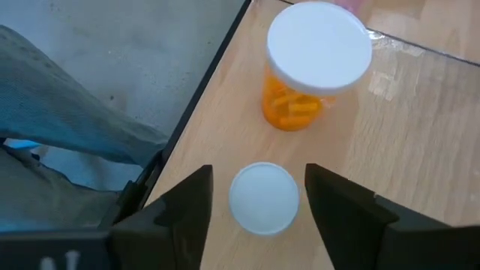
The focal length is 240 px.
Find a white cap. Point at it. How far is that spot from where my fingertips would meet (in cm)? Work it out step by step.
Where the fingertips would meet: pixel (263, 175), depth ≈ 10.9 cm
White cap: pixel (319, 42), depth ≈ 10.4 cm
Forward = object depth - fingertip depth = 10.4 - 10.9 = -0.5 cm
Right of the fingertips ≈ 2.3 cm
Down from the fingertips ≈ -5.8 cm
Distance = √(forward² + right² + down²) = √((-0.5)² + 2.3² + (-5.8)²) = 6.3 cm
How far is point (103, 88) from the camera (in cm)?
107.6
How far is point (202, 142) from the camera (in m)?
0.160
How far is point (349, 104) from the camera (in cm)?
16.9
